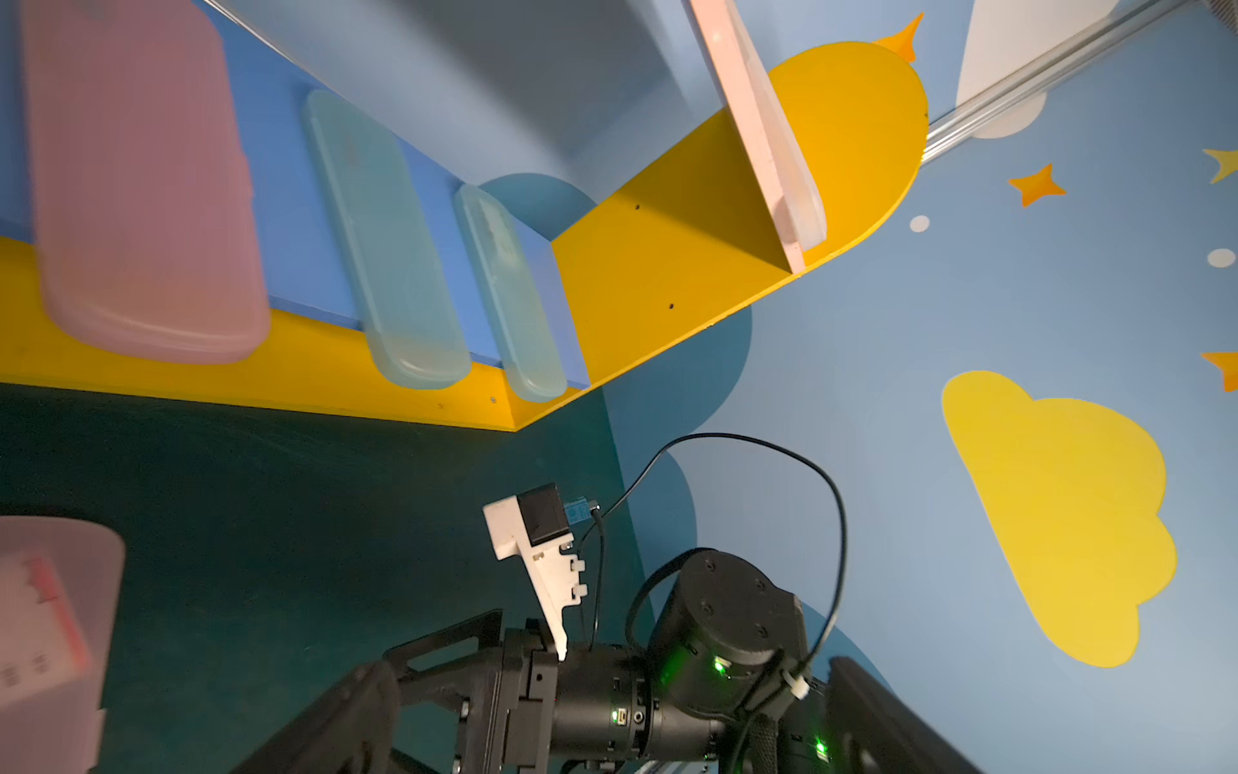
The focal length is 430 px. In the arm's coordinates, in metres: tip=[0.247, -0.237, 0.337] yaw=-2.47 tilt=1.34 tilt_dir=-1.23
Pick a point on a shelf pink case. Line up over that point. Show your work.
Shelf pink case: at (152, 283)
Going straight down, the gripper lands at: (131, 754)
Gap right in the image ≈ -0.114 m (measured parallel to the ground, though from here the point appears right of the landing spot)
Gap up in the image ≈ 0.143 m
Image right, in the arm's axes = (cos(yaw), sin(yaw)) = (cos(-2.47), sin(-2.47)) = (-0.783, -0.622)
Image up, in the arm's axes = (-sin(yaw), cos(yaw)) = (0.622, -0.783)
Move = gap right × image right + gap up × image up = -0.114 × (-0.783, -0.622) + 0.143 × (0.622, -0.783) = (0.178, -0.041) m
Goal = tip + move = (0.247, -0.237) + (0.178, -0.041) = (0.425, -0.278) m
Distance to move = √(0.178² + (-0.041)²) = 0.183 m
Lined up before moving (within 0.02 m)? 0.183 ≥ 0.02, so no
